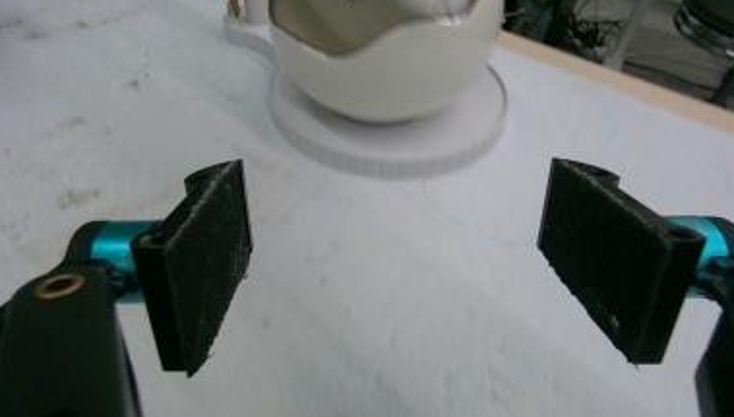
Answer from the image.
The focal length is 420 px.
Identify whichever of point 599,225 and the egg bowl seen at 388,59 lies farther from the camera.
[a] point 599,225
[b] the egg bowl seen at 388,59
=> b
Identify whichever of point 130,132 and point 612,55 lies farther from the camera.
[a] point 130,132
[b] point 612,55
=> b
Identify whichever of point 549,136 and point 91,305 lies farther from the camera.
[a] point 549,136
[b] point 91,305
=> a
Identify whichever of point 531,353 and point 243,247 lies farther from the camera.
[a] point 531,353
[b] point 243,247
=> a
